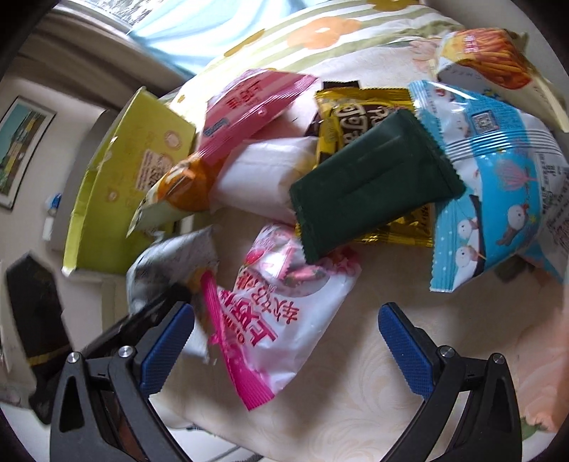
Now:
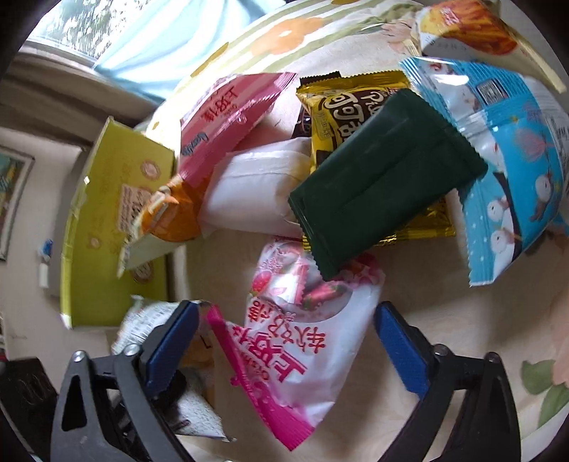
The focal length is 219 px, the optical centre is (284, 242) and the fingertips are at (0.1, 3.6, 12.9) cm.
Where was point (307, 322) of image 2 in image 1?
[286, 296]
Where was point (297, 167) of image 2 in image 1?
[302, 163]
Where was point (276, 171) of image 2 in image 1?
[283, 163]
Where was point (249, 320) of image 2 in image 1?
[237, 287]
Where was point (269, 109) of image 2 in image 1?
[288, 106]
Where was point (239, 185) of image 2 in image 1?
[249, 171]
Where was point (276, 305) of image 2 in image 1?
[262, 277]
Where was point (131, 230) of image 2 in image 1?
[147, 195]
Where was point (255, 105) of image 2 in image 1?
[275, 101]
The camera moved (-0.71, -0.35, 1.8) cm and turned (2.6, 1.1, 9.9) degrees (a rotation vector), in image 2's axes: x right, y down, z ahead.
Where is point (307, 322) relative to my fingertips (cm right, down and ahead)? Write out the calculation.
Match in image 1: (286, 296)
Lens distortion: too large to triangulate
Depth by eye ≈ 10.2 cm
Right of the camera ≈ 1.1 cm
Down from the camera ≈ 3.9 cm
Offset = (right, down, depth) - fingertips = (1.1, 3.9, 10.2) - (0.1, 3.6, 12.9) = (1.0, 0.3, -2.7) cm
Would the fingertips close on that exact spot? maybe
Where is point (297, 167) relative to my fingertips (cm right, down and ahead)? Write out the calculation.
Match in image 1: (302, 163)
Lens distortion: small
Without the rotation = (302, 163) rotated by (-2.6, -1.1, -9.9) degrees = (285, 173)
Shift in x = 285 - 297 = -12 px
Pixels from centre = 285 - 284 = 1 px
Depth = (focal length * move right - pixels from centre * move ahead) / shift = (219 * (-0.71) - 1 * 1.8) / (-12) = (-155.49 - 1.8) / (-12) = -157.29 / (-12) = 13.1 cm
Right of the camera ≈ 0.8 cm
Down from the camera ≈ -4.7 cm
Offset = (right, down, depth) - fingertips = (0.8, -4.7, 13.1) - (0.1, 3.6, 12.9) = (0.7, -8.3, 0.2) cm
Would the fingertips close on that exact spot? no
